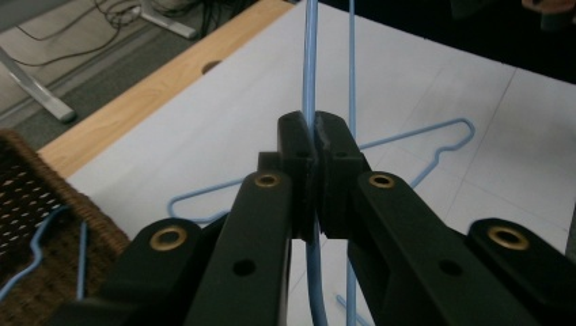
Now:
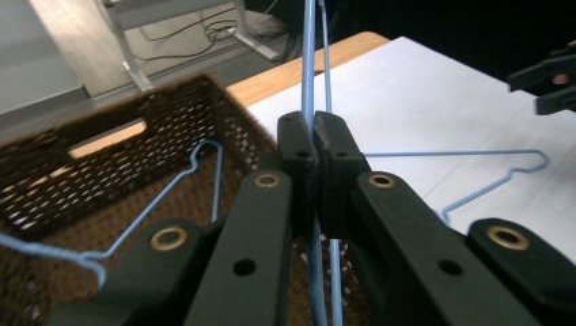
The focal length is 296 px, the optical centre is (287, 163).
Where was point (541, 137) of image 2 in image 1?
[465, 100]
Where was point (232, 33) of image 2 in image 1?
[138, 13]
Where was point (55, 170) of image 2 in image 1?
out of view
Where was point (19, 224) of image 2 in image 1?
out of view
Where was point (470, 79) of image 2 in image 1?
[385, 40]
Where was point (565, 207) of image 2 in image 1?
[497, 184]
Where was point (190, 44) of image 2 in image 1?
[91, 36]
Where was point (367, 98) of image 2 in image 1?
[269, 91]
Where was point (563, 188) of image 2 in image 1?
[492, 160]
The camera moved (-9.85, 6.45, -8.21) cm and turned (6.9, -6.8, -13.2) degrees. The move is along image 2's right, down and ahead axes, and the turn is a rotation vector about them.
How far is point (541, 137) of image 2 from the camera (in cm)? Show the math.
Match in image 1: (465, 100)
Lens distortion: small
With the camera's turn undone = (465, 100) rotated by (-6.9, 6.8, 13.2) degrees = (521, 182)
Shift in y = 182 − 137 = 45 px
Pixels from centre = 182 − 163 = 19 px
Depth = (focal length × move down − pixels from centre × move ahead) ÷ shift = (296 × 6.45 − 19 × (-8.21)) ÷ 45 = (1909.2 − (-155.99)) ÷ 45 = 2065.19 ÷ 45 = 45.9 cm
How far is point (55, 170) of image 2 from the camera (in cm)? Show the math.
Match in image 1: out of view, so can't triangulate
Depth by eye ≈ 30.9 cm
